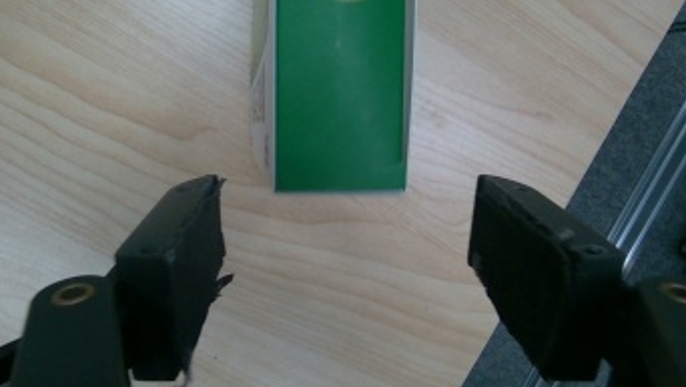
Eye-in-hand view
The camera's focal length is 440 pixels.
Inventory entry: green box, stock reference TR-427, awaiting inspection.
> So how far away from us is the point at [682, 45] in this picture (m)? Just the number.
0.996
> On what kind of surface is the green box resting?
The green box is resting on a light surface with a wood-grain pattern.
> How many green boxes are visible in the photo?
One green box
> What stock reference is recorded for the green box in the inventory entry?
The recorded stock reference is TR-427.
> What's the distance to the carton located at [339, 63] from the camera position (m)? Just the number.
0.086
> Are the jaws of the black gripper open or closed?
Open
